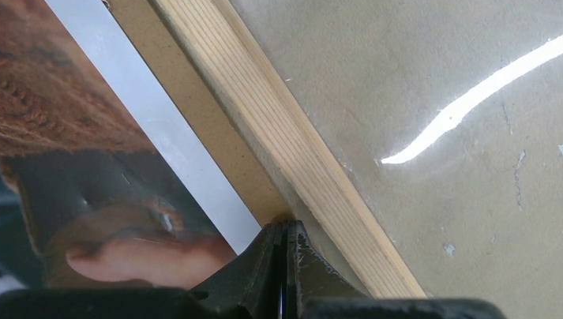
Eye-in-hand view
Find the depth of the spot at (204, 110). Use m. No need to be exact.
Maybe 0.14 m.
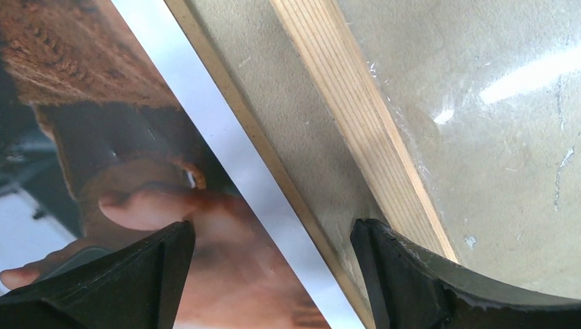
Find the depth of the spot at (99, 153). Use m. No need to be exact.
Maybe 0.14 m.
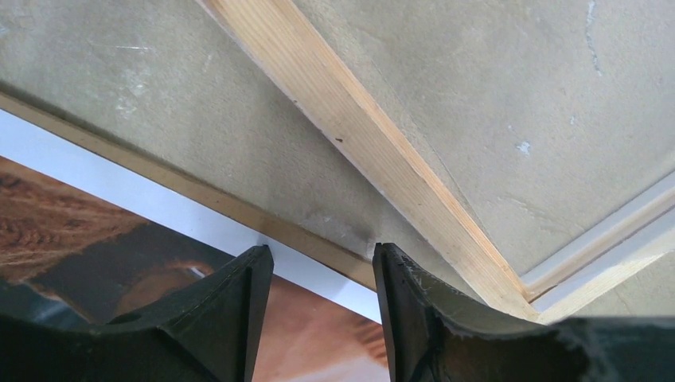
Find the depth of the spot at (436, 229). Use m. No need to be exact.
Maybe 0.14 m.
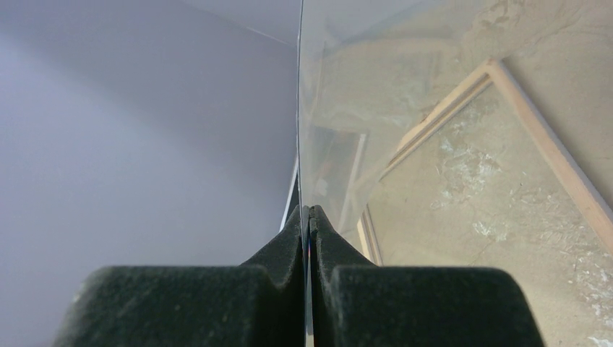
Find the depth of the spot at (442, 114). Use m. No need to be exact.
Maybe 0.48 m.
